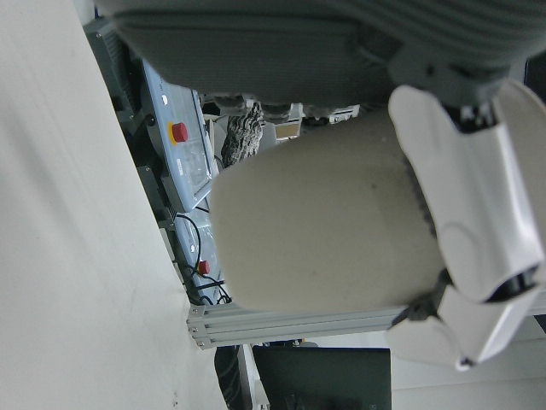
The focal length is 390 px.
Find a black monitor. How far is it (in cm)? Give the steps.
Location: (302, 377)
Opposite edges: (260, 377), (390, 377)
Span in pixels = 390 − 260 = 130 px
Real span ≈ 31.7 cm
Distance from the camera = focal length × real span / span in pixels = 390 × 31.7 / 130 = 95.1 cm
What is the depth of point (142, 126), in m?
0.616
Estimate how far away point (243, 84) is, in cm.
8.8
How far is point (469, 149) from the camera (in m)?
0.073
